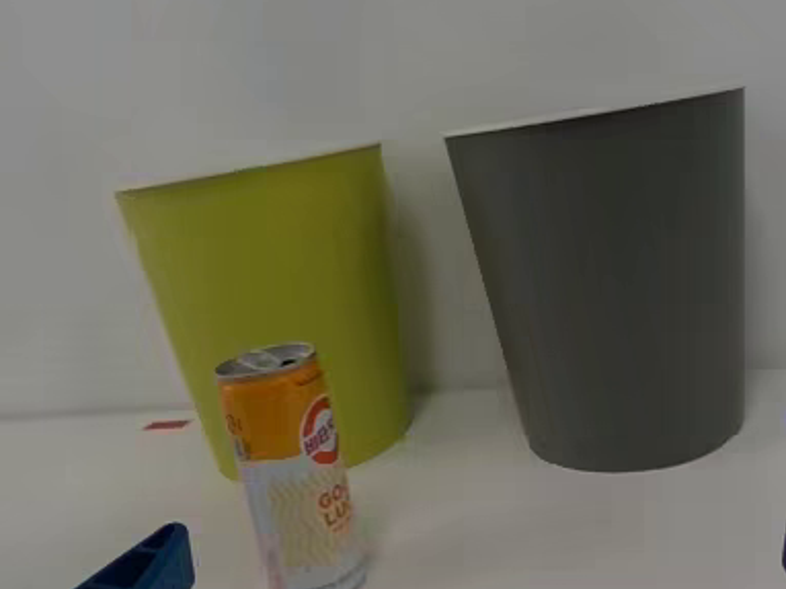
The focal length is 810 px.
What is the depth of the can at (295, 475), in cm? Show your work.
Physical span ≈ 5.0 cm
Edge pixels: (246, 488), (344, 464)
Apparent span = √((344 - 246)² + (488 - 464)²) = 101 px
Distance from the camera = focal length × physical span / apparent span = 810 × 5.0 / 101 = 40.1 cm
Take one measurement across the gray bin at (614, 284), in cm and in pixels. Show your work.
Physical span ≈ 16.5 cm
Edge pixels: (492, 312), (743, 270)
Apparent span = √((743 - 492)² + (312 - 270)²) = 254 px
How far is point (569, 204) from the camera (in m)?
0.463
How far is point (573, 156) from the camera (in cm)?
45.1
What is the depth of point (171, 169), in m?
0.727
